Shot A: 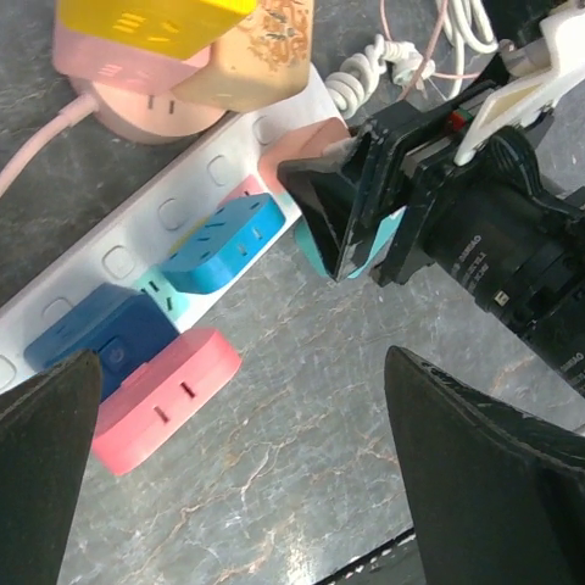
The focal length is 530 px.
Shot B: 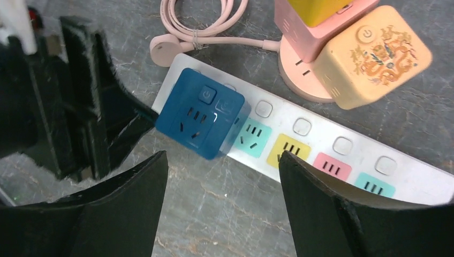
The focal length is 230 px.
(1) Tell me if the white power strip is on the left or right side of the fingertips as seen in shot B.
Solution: Right.
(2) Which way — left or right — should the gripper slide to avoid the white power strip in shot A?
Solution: Right.
